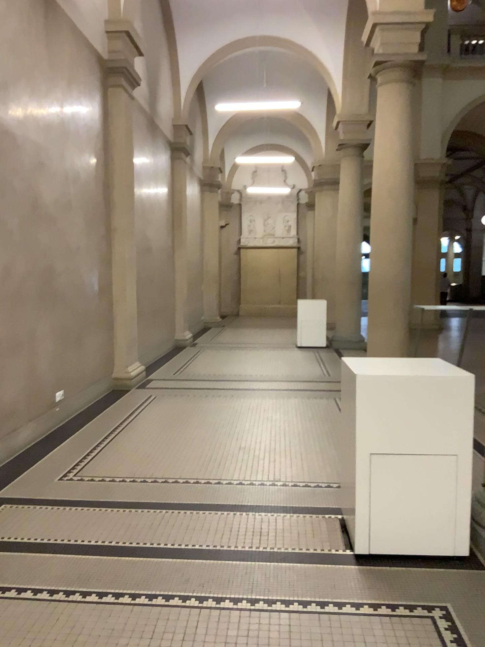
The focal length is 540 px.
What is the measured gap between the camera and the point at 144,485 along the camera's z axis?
3.88 m

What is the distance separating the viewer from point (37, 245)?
4875 mm

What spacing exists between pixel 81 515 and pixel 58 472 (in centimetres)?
85

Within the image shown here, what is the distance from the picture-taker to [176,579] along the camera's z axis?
8.77ft

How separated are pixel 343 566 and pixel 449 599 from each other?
518mm

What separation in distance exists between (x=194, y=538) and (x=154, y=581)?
464 mm

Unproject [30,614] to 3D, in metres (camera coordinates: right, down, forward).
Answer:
(-0.94, 1.29, 2.39)

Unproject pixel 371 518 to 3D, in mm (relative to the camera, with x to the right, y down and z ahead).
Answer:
(681, 1047, 2879)

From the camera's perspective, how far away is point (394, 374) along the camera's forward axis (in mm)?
2877

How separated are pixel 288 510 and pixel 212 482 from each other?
27.2 inches

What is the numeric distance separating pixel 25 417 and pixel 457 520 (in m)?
3.56

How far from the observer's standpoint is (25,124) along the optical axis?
4.66 metres

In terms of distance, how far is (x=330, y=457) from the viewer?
439 centimetres

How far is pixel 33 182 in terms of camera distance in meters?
4.77

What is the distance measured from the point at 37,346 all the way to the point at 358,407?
3235 mm

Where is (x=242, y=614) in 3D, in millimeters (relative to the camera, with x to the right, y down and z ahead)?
(-5, 1299, 2400)

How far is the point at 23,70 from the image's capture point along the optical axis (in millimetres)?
4582

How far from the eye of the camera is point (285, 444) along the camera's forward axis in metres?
4.70
